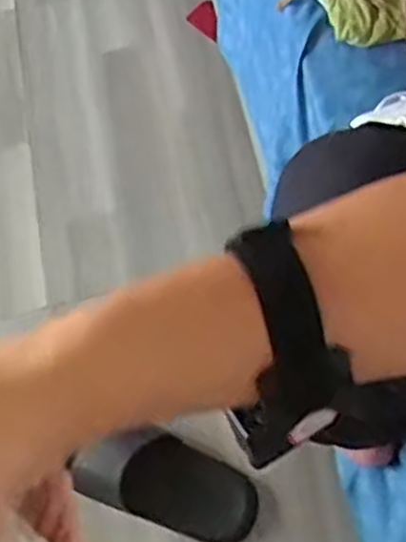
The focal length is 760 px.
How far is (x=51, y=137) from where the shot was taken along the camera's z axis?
1269 millimetres

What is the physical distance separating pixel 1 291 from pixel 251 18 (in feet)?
1.853

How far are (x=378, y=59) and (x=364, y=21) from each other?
0.132ft

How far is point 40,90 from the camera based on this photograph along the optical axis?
1306mm

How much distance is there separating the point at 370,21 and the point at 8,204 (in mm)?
730

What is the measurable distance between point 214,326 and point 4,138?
43.40 inches

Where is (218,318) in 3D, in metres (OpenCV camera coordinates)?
(0.006, 0.015, 0.267)

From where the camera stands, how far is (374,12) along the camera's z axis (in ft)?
2.323

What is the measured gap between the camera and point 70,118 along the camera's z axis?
50.11 inches

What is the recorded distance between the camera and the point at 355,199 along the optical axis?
295mm

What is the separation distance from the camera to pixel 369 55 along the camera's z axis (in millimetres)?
716

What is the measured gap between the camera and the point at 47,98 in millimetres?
1295

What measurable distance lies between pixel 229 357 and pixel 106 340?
0.145 feet

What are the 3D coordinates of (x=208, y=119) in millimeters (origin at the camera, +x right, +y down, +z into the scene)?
(8, -256, 1272)

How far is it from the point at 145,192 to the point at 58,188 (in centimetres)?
14.4

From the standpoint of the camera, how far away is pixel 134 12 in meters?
1.340

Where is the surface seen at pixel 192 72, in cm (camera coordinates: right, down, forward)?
(-2.1, -34.6, 129.8)

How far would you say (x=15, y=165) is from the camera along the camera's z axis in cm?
127.3
